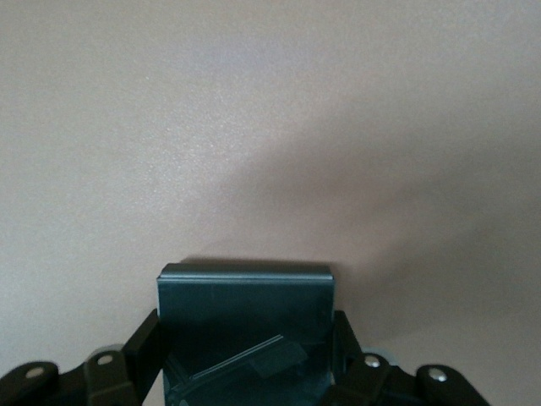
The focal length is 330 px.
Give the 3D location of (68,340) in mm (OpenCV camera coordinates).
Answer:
(-106, 70, 167)

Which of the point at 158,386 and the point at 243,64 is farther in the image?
the point at 158,386

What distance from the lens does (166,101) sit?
0.147 m

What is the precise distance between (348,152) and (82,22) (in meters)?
0.133

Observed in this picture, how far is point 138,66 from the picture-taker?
0.479ft

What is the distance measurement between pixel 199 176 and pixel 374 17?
10.0 cm

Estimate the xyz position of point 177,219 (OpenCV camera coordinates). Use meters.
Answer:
(-0.044, 0.007, 0.153)

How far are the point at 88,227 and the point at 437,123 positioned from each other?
0.166 m

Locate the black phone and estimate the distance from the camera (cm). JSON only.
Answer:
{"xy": [245, 326], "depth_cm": 13.8}

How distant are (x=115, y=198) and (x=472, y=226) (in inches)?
6.37

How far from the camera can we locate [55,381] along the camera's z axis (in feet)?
0.347

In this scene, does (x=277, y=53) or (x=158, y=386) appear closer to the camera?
(x=277, y=53)

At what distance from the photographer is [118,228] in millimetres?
157

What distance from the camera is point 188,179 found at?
150 mm

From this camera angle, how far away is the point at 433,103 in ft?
0.443

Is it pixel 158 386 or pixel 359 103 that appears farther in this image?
pixel 158 386

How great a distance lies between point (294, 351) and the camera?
0.456 feet

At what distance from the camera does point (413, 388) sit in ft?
0.335
